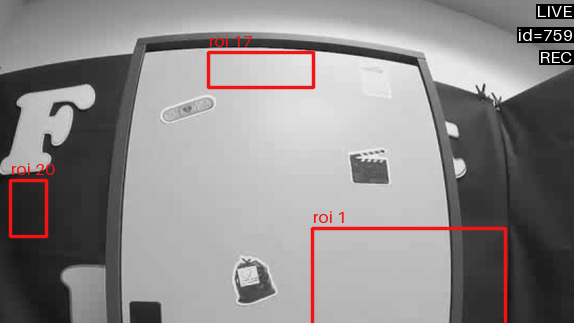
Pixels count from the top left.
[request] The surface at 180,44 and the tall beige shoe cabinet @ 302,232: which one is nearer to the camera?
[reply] the tall beige shoe cabinet @ 302,232
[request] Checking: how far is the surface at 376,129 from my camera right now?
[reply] 384 millimeters
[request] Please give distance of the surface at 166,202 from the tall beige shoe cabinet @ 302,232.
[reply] 138 millimeters
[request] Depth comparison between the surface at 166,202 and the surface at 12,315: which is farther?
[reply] the surface at 12,315
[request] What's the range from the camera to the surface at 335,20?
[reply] 1353 millimeters
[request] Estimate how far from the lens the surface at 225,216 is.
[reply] 324 millimeters
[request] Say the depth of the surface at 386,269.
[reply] 322 millimeters
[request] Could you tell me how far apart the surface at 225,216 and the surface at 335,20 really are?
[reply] 1309 millimeters
